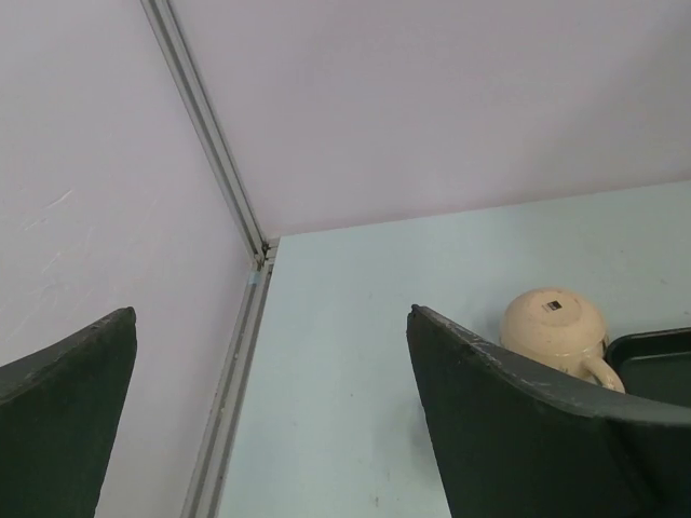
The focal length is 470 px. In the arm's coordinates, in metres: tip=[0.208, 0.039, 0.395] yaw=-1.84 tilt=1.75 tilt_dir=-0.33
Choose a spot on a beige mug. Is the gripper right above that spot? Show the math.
Beige mug: pixel (551, 325)
Going straight down, the gripper lands: below the picture
Offset right in the picture ≈ 0.193 m
Offset up in the picture ≈ 0.213 m
Picture right, in the arm's axes = (cos(yaw), sin(yaw)) = (cos(-1.84), sin(-1.84)) = (-0.266, -0.964)
Picture up, in the arm's axes = (-sin(yaw), cos(yaw)) = (0.964, -0.266)
Move = offset right · picture right + offset up · picture up = 0.193 · (-0.266, -0.964) + 0.213 · (0.964, -0.266) = (0.154, -0.243) m
Target = tip + move = (0.208, 0.039) + (0.154, -0.243) = (0.362, -0.204) m
Length of the move = √(0.154² + (-0.243)²) = 0.288 m
Lined up (within 0.02 m)? 0.288 ≥ 0.02, so no
